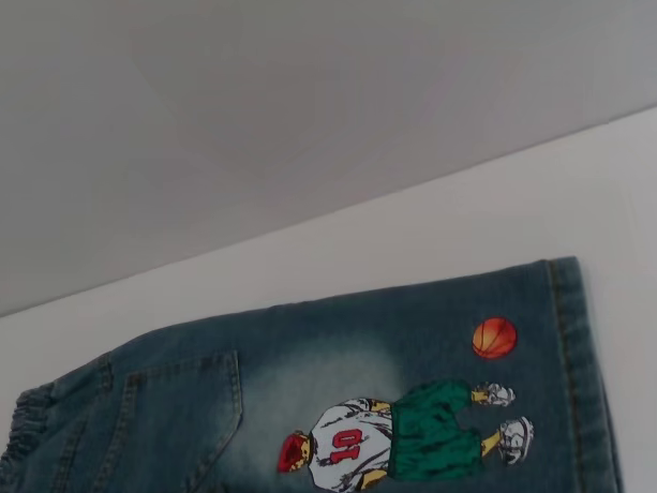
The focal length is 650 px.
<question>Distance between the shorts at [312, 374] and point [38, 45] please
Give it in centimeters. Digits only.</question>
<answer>30.9</answer>
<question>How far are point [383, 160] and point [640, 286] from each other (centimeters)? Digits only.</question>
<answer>22.3</answer>
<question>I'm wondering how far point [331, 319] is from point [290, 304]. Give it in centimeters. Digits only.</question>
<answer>4.8</answer>
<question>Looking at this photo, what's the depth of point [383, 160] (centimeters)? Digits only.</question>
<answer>51.7</answer>
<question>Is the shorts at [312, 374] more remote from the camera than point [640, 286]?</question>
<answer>yes</answer>
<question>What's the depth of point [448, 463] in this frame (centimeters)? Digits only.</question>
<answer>34.4</answer>
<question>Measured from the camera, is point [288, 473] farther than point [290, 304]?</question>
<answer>no</answer>
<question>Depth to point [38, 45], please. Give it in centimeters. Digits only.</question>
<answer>47.9</answer>
